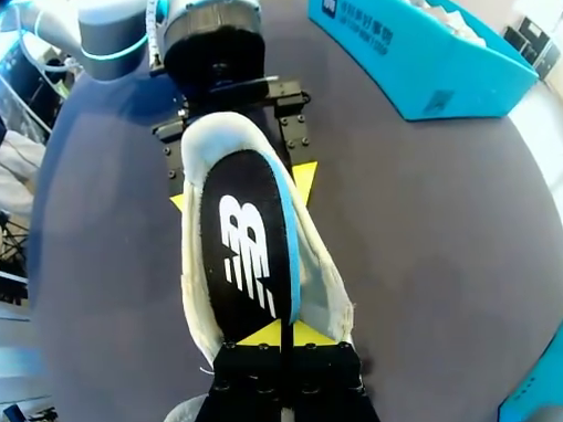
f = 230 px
> Depth estimate for the black foam insole @ x=246, y=245, please.
The camera is 10.8 cm from the black foam insole @ x=246, y=245.
> Depth of the point at x=403, y=213 from the viewer?
21.2 cm or so.
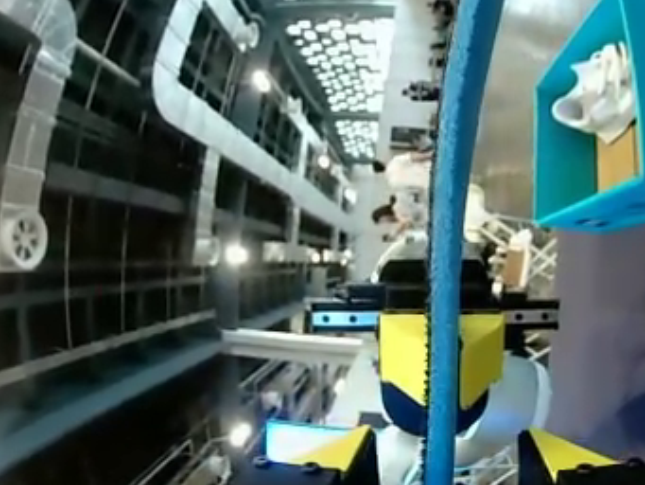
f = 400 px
> Depth estimate for the point at x=220, y=82, please.
The camera is 657.6 cm from the point at x=220, y=82.
> Depth of the point at x=587, y=396 from the viewer?
60.7 cm or so.
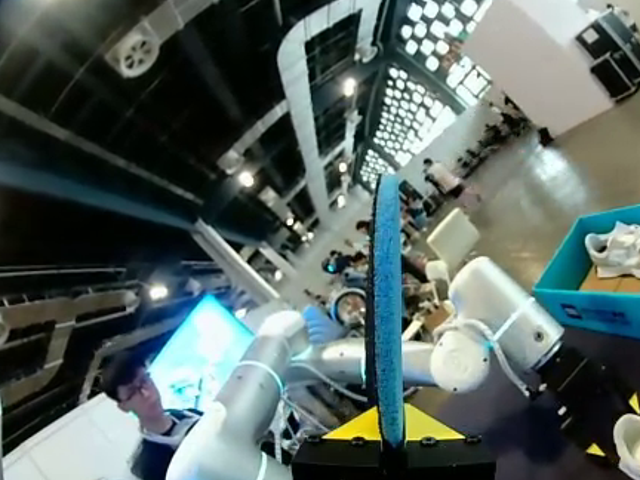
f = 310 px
> Depth estimate for the point at x=470, y=131, please.
The camera is 684.4 cm from the point at x=470, y=131.
> Depth of the point at x=587, y=397 from the viewer?
26.3 cm or so.
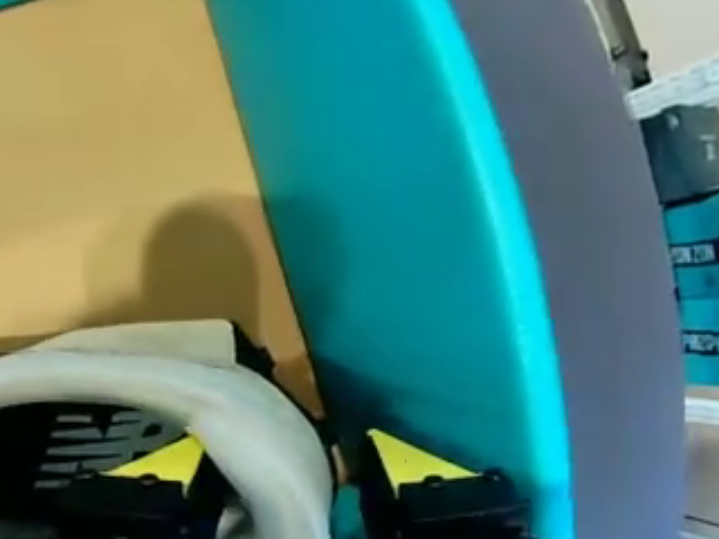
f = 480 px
> Depth estimate for the brown cardboard floor @ x=41, y=158, please.
The camera is 16.3 cm from the brown cardboard floor @ x=41, y=158.
> Depth of the point at x=641, y=245 from the viewer?
32.4 cm or so.
